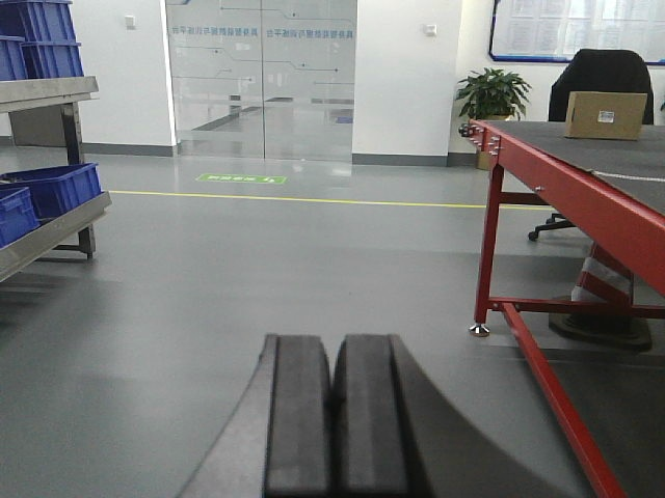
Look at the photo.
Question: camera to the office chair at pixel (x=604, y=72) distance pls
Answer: 2.843 metres

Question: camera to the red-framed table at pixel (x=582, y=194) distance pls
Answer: 1.066 metres

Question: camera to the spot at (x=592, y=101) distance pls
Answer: 1.674 metres

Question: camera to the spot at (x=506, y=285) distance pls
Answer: 2.396 metres

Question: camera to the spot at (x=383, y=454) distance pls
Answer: 0.077 metres

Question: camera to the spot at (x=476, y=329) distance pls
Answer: 1.953 metres

